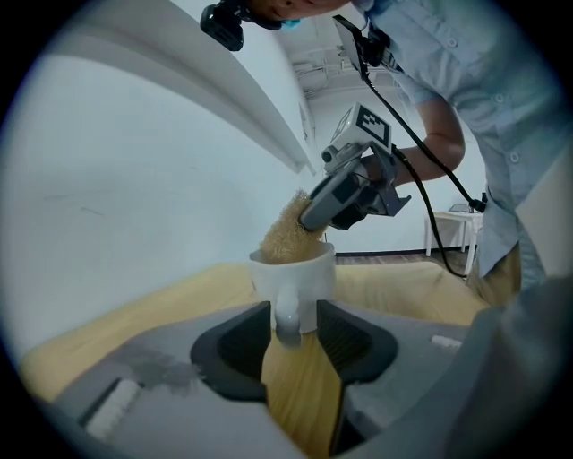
[request] Who's closer to the camera, the spot at (325, 182) or the spot at (325, 203)? Answer in a sentence.
[reply] Of the spot at (325, 203) and the spot at (325, 182), the one nearer the lens is the spot at (325, 203).
[request] What's the straight distance from the spot at (273, 136) over to the spot at (199, 170)? Answer in a sentence.
[reply] The vector from the spot at (273, 136) to the spot at (199, 170) has a length of 737 mm.
[request] From the camera, how far is the spot at (199, 170)? Answer in a sentence.
[reply] By my estimate, the spot at (199, 170) is 376 mm from the camera.
[request] In this picture, how far from the camera is the spot at (241, 245)? Answer in a sentence.
[reply] In this image, the depth of the spot at (241, 245) is roughly 584 mm.
[request] In three-dimensional space, how far apart are the spot at (260, 238) and the spot at (241, 245)? Answer in a sentence.
[reply] Measured in 3D, the distance from the spot at (260, 238) to the spot at (241, 245) is 160 mm.
[request] Does the gap between the lens and the spot at (260, 238) exceed 2000 mm? Reply YES or NO.
[reply] NO
[request] From where the camera sits, does the spot at (273, 136) lie nearer than the spot at (192, 278)? Reply YES or NO.
[reply] NO
